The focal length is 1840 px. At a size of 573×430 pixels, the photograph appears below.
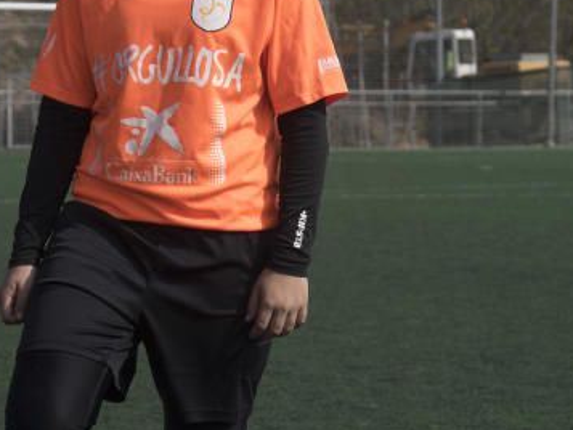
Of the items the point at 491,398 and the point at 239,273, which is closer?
the point at 239,273

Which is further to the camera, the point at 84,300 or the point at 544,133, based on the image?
the point at 544,133

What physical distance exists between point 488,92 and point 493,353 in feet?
88.0

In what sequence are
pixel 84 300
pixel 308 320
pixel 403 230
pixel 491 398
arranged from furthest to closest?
pixel 403 230
pixel 308 320
pixel 491 398
pixel 84 300

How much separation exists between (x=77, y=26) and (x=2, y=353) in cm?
458

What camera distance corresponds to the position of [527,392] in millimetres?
6997

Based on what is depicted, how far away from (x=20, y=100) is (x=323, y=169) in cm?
2997

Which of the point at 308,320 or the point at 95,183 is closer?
the point at 95,183

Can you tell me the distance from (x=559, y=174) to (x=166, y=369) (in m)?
20.3

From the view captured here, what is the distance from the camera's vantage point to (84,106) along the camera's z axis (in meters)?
3.56

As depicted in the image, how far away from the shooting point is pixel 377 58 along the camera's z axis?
40.0 metres

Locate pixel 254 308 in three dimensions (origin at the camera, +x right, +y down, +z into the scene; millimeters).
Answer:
(-60, 174, 3412)

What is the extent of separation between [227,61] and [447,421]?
323 cm

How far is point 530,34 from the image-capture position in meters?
44.3

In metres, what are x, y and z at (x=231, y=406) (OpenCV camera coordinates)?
(-0.10, 0.36, 3.41)

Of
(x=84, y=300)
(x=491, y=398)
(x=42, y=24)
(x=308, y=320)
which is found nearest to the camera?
(x=84, y=300)

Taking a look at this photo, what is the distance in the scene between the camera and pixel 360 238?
13781 millimetres

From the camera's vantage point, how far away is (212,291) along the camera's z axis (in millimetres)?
3426

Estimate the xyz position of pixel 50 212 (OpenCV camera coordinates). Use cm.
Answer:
(-46, 0, 355)

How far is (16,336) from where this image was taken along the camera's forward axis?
8451 millimetres

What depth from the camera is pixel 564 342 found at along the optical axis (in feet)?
27.3

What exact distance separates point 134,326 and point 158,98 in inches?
16.8

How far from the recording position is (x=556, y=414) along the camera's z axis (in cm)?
654
